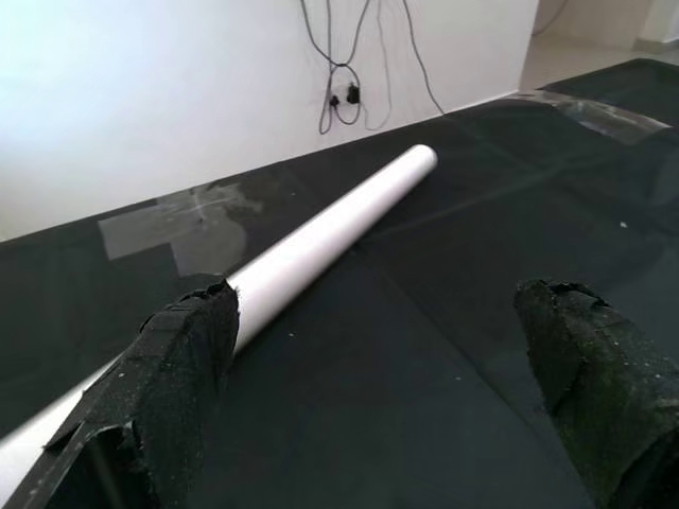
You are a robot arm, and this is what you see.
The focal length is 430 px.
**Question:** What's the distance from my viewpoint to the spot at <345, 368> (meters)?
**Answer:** About 0.254 meters

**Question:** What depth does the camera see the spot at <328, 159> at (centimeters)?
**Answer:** About 43.8 centimeters

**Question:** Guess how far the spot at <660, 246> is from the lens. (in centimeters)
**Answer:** About 31.3 centimeters

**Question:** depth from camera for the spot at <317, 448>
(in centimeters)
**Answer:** About 22.0 centimeters

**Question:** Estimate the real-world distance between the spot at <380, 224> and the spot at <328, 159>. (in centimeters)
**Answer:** About 12.1 centimeters

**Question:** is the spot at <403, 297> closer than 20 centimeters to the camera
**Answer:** No

